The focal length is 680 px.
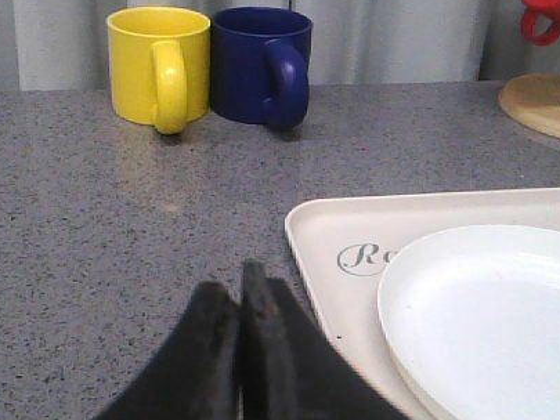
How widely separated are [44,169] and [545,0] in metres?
0.403

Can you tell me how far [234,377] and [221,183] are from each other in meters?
0.398

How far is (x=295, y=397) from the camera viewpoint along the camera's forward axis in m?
0.078

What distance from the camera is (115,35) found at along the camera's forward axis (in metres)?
0.546

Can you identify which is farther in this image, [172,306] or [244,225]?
[244,225]

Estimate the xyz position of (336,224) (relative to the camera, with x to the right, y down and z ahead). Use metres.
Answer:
(0.038, 0.010, 0.456)

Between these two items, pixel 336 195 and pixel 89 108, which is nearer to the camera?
pixel 336 195

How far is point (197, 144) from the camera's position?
1.799 ft

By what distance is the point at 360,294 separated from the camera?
0.395 meters

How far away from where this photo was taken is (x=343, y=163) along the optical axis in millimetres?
535

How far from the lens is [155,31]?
59.9 centimetres

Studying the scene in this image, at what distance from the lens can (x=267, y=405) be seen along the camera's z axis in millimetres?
91

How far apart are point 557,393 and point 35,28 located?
506mm

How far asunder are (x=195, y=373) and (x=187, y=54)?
0.489m

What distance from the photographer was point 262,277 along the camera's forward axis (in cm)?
12.2

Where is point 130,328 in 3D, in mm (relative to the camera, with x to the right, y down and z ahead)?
(-79, 62, 358)

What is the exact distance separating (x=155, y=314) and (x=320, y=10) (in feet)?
1.233

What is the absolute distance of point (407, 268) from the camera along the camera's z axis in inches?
15.61

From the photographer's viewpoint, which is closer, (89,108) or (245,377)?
(245,377)

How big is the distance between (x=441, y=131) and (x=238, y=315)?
51.0cm

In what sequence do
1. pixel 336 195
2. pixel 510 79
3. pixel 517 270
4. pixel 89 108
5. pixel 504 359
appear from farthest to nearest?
pixel 510 79
pixel 89 108
pixel 336 195
pixel 517 270
pixel 504 359

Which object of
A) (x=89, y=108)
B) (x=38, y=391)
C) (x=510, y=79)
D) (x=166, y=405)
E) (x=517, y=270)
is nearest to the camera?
(x=166, y=405)

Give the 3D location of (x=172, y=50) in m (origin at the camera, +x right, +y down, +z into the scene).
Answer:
(-0.085, -0.127, 0.528)
